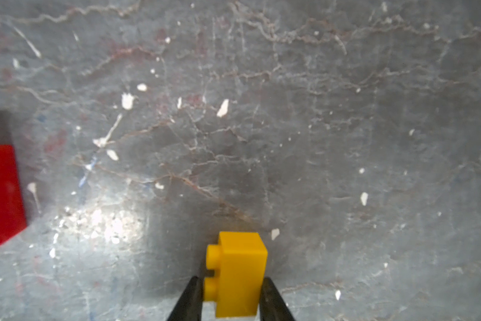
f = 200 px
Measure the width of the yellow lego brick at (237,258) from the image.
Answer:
21 millimetres.
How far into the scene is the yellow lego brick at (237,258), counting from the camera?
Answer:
82 millimetres.
